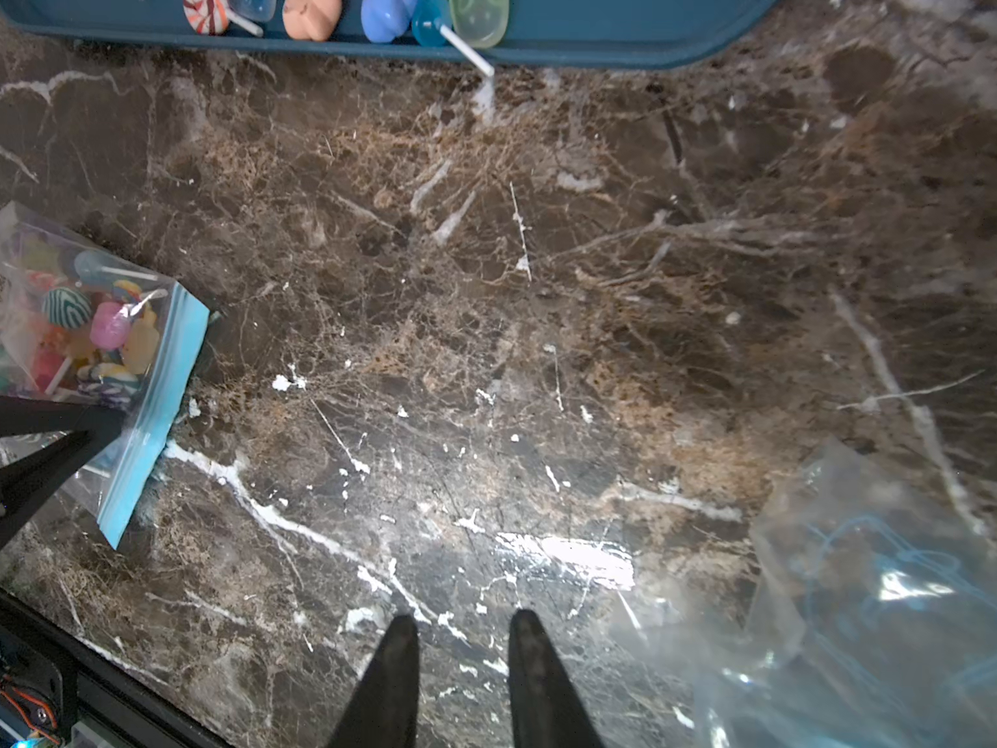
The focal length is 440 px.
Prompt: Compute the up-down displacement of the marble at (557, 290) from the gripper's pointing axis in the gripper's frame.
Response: 4.5 centimetres up

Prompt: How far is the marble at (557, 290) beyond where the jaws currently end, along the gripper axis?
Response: About 9.9 centimetres

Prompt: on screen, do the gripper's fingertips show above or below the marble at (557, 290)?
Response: Below

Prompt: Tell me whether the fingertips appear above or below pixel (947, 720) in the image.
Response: Above

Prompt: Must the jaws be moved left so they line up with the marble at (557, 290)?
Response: No

